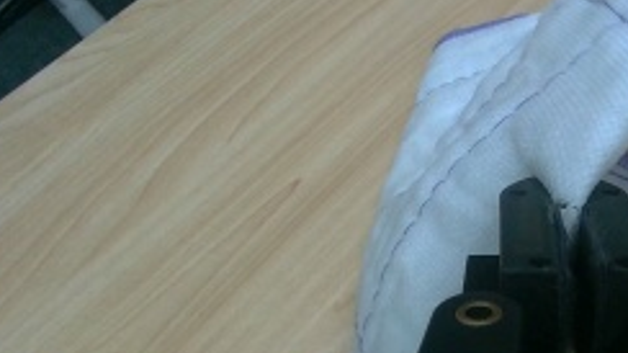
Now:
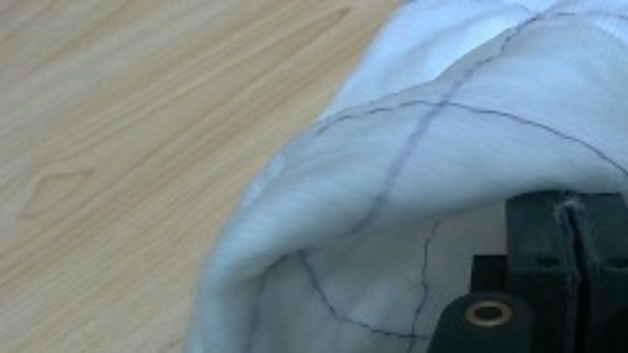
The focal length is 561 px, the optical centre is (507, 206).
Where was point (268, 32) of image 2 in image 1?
[240, 212]
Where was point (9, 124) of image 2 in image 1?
[55, 326]
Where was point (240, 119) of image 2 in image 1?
[223, 291]
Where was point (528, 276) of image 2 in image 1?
on the gripper
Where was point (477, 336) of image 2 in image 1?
on the gripper
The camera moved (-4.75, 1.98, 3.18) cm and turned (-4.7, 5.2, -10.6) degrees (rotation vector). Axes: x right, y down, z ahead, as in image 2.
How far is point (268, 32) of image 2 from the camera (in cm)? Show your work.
Same point in image 1: (240, 212)
Lens distortion: small
Without the rotation = (240, 212) rotated by (4.7, -5.2, 10.6) degrees = (181, 108)
Disparity in x = 181 - 268 = -87 px
Pixels from centre = 181 - 507 = -326 px
Depth = (focal length * move right - pixels from centre * move ahead) / disparity = (561 * (-4.75) - (-326) * 3.18) / (-87) = (-2664.75 - (-1036.68)) / (-87) = -1628.07 / (-87) = 18.7 cm
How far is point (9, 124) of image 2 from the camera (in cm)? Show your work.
Same point in image 1: (55, 326)
Lens distortion: too large to triangulate
Estimated depth: about 17.1 cm
